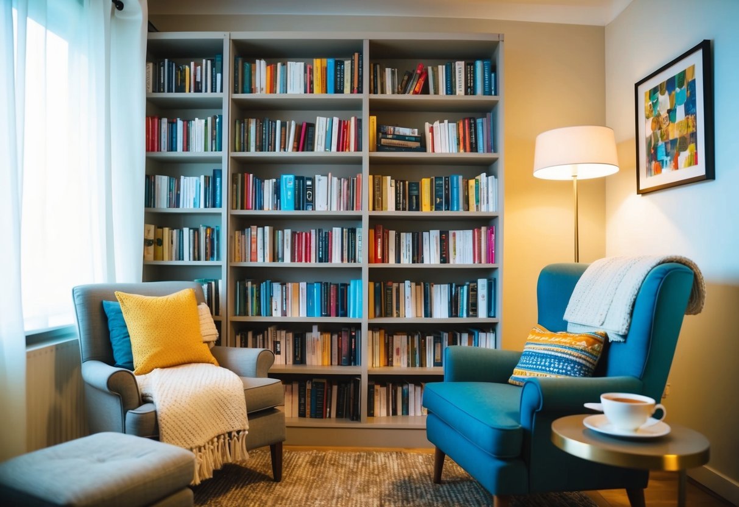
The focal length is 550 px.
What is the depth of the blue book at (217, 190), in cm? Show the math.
Endpoints: (217, 169), (216, 207)
Real span ≈ 22.7 cm
Span in pixels = √((217 − 216)² + (207 − 169)²) = 38 px
Distance from the camera = focal length × real span ÷ span in pixels = 550 × 22.7 ÷ 38 = 328.6 cm
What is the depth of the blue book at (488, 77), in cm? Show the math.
Endpoints: (488, 59), (487, 95)
Real span ≈ 20.9 cm
Span in pixels = √((488 − 487)² + (95 − 59)²) = 36 px
Distance from the camera = focal length × real span ÷ span in pixels = 550 × 20.9 ÷ 36 = 319.3 cm
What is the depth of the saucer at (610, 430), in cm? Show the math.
Endpoints: (582, 423), (671, 430)
Real span ≈ 24.6 cm
Span in pixels = √((671 − 582)² + (430 − 423)²) = 89 px
Distance from the camera = focal length × real span ÷ span in pixels = 550 × 24.6 ÷ 89 = 152.0 cm
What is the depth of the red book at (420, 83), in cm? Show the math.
Endpoints: (425, 68), (417, 94)
Real span ≈ 16.1 cm
Span in pixels = √((425 − 417)² + (94 − 68)²) = 27 px
Distance from the camera = focal length × real span ÷ span in pixels = 550 × 16.1 ÷ 27 = 328.0 cm
